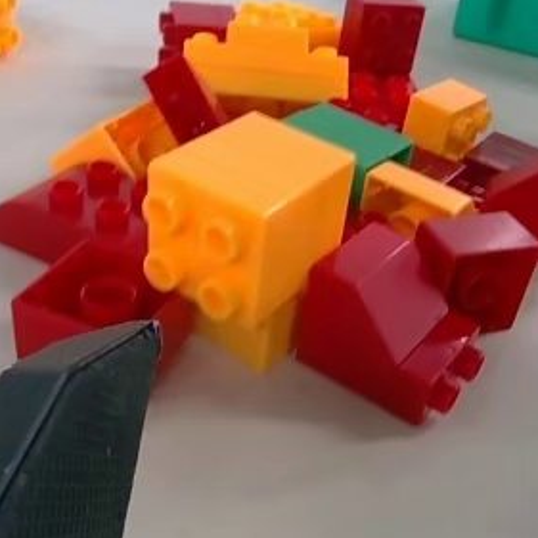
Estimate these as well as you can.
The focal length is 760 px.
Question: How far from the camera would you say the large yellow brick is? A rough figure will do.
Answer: 16 cm

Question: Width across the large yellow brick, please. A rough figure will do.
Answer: 5 cm

